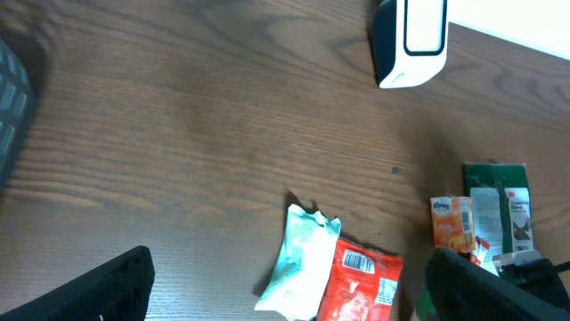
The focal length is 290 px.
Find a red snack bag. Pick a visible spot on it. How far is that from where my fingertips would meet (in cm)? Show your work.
Where the fingertips would meet: pixel (284, 263), depth: about 9.5 cm
Red snack bag: pixel (365, 271), depth: about 36.3 cm
Forward = object depth - fingertip depth = 36.3 - 9.5 = 26.8 cm
Right of the fingertips: about 10.0 cm
Down from the fingertips: about 10.6 cm
Distance = sqrt(forward^2 + right^2 + down^2) = sqrt(26.8^2 + 10.0^2 + 10.6^2) = 30.5 cm
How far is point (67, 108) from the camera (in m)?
0.311
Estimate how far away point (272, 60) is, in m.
0.394
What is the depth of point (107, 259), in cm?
30.5
